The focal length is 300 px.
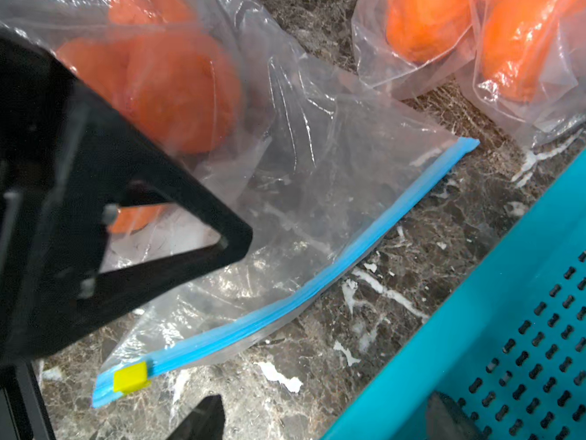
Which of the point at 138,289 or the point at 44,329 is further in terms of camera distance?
the point at 138,289

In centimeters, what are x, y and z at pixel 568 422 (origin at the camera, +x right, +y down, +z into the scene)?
(15.3, 10.4, 14.5)

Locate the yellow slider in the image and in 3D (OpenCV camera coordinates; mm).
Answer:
(131, 376), at (-73, 67, 140)

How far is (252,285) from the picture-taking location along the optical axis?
0.21 metres

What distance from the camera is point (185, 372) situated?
0.20 metres

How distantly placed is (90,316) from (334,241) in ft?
0.50

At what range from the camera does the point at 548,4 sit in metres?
0.17

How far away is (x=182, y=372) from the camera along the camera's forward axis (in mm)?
199

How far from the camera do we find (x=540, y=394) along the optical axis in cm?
15.2

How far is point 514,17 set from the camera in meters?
0.19

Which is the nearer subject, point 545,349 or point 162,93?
point 545,349

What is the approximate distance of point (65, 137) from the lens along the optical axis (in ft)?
0.23

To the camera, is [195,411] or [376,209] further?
[376,209]

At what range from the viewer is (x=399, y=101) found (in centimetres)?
24.5

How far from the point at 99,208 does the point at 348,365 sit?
0.518 feet

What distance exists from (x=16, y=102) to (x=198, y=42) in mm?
179

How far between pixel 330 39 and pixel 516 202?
20.7 centimetres

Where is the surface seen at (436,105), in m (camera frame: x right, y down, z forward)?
(0.118, -0.086, 0.237)
